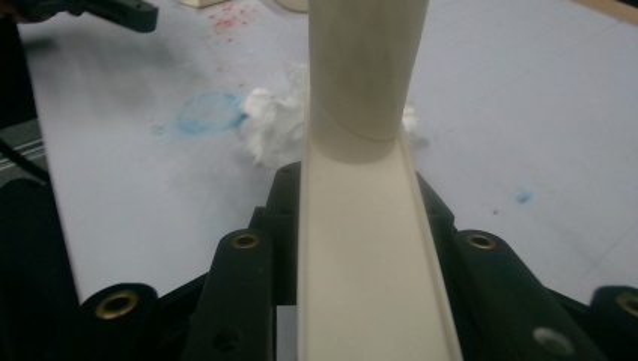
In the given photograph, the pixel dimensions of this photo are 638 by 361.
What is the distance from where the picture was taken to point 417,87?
25.1cm

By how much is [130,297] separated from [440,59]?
283 millimetres

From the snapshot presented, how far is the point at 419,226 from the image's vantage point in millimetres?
79

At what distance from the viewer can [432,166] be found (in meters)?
0.203

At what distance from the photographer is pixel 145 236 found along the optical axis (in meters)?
0.173

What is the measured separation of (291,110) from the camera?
0.223 meters

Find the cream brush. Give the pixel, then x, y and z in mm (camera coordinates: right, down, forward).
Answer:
[361,248], at (10, 16, 75)

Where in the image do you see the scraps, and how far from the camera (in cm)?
[274,125], 21.5 cm

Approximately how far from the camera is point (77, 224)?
6.99 inches

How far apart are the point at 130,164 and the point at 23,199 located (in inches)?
5.34

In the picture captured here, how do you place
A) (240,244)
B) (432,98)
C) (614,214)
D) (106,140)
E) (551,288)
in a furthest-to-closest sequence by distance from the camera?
1. (432,98)
2. (106,140)
3. (614,214)
4. (551,288)
5. (240,244)

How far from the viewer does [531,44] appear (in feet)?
0.954

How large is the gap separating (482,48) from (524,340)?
0.298 meters

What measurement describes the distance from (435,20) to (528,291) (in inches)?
12.65

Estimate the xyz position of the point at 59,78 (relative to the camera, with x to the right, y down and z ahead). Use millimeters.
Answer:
(-205, -81, 257)

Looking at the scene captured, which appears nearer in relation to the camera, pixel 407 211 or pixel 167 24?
pixel 407 211

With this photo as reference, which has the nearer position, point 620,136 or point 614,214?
point 614,214

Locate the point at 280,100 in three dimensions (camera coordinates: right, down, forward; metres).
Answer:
(-0.026, -0.058, 0.234)

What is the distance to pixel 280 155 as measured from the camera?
0.675 ft
